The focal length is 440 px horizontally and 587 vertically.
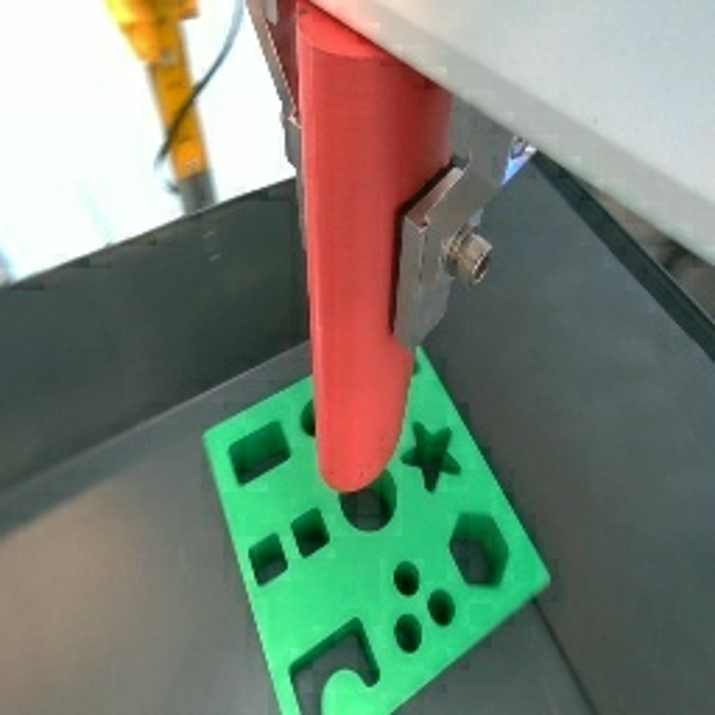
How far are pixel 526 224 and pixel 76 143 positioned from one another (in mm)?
666

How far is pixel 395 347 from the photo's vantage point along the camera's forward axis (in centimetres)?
15.1

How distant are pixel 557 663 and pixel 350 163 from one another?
40.8 cm

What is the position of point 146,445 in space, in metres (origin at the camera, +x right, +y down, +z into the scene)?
(-0.213, 0.069, 0.455)

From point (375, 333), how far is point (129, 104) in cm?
76.4

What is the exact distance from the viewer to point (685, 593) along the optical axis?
33.0 centimetres

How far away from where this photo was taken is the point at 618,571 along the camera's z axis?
1.177ft

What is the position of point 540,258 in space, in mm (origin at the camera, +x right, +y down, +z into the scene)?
(185, -72, 421)

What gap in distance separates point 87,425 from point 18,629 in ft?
0.464

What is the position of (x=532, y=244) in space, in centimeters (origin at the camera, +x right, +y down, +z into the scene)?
(18.0, -8.4, 42.8)

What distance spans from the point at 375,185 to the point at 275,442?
355 millimetres

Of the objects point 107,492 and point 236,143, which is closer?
point 107,492

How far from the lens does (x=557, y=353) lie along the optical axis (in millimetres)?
406

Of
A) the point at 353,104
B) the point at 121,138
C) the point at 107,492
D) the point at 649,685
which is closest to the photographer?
the point at 353,104

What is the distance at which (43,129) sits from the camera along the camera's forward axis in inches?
26.89

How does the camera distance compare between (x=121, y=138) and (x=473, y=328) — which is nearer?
(x=473, y=328)

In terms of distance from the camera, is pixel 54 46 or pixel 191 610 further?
pixel 54 46

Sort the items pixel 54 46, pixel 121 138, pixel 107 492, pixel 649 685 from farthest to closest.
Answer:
pixel 54 46 → pixel 121 138 → pixel 107 492 → pixel 649 685

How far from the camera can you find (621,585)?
0.357 meters

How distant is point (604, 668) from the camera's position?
0.358m

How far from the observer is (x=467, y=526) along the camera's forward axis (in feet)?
1.326

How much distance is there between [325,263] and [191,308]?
0.346 m

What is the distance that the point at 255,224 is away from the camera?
1.431ft
